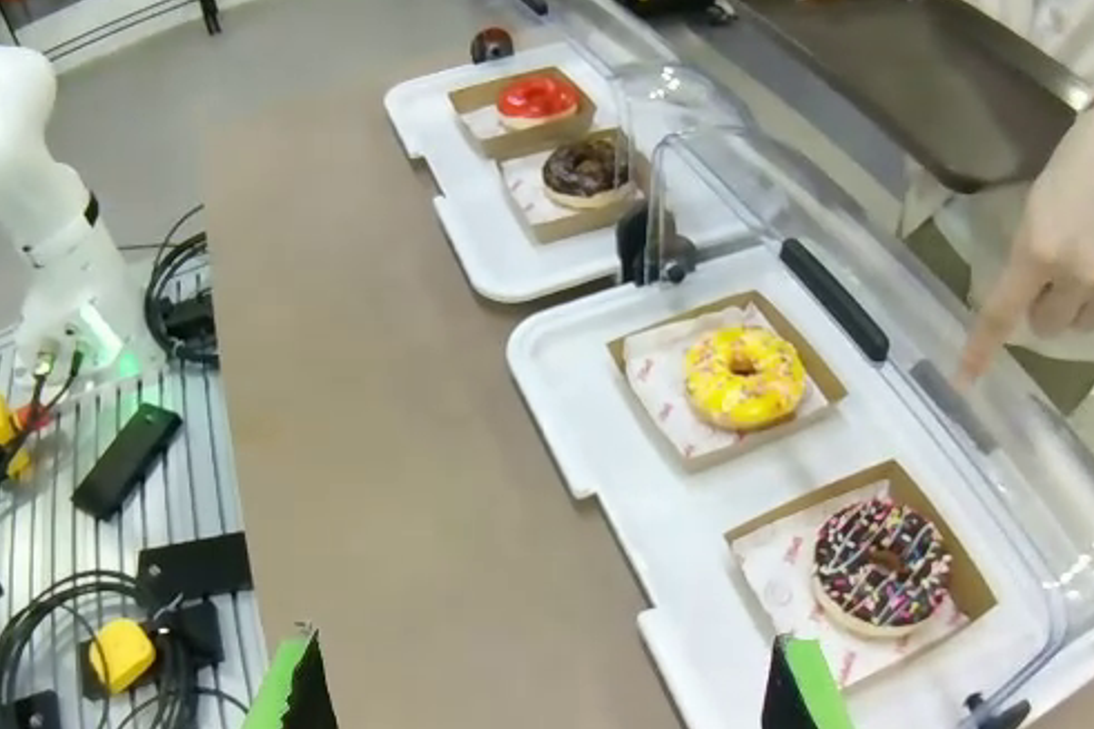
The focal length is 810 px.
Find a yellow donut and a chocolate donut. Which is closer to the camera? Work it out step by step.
Yellow donut: at (743, 368), depth: about 61.3 cm
Chocolate donut: at (881, 556), depth: about 48.5 cm
Comparison: 48.5 < 61.3
Answer: chocolate donut
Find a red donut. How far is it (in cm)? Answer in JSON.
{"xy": [544, 99], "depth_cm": 87.1}
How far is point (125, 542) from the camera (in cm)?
77.9
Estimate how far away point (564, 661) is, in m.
0.51
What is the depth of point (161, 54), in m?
3.27
